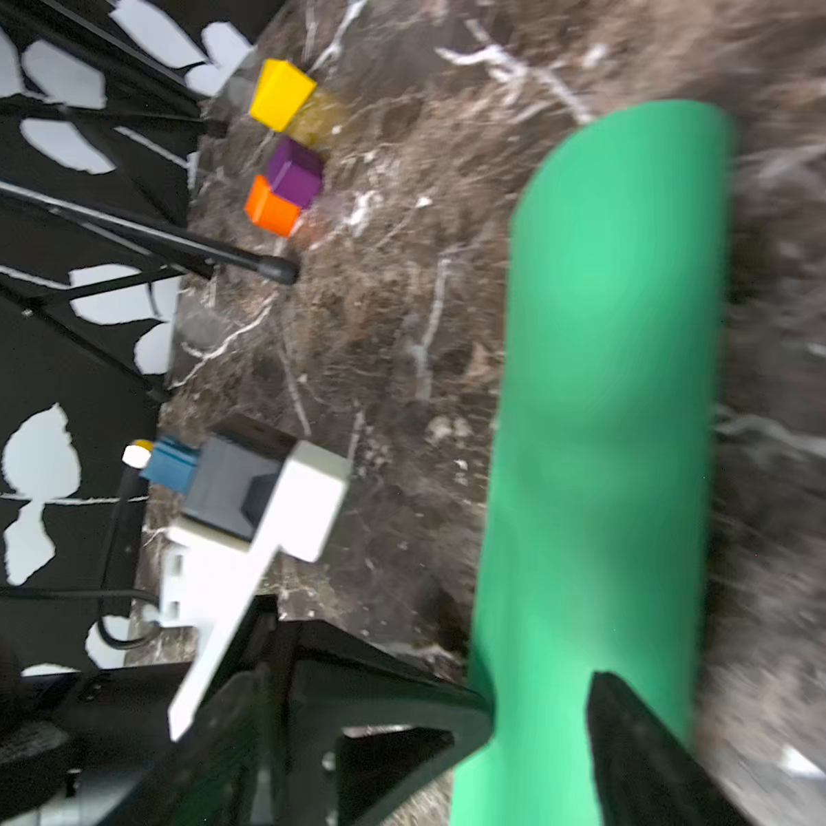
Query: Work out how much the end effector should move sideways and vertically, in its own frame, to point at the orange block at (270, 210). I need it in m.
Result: Left by 0.116 meters / up by 0.066 meters
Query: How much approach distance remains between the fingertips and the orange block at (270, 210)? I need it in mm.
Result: Roughly 316 millimeters
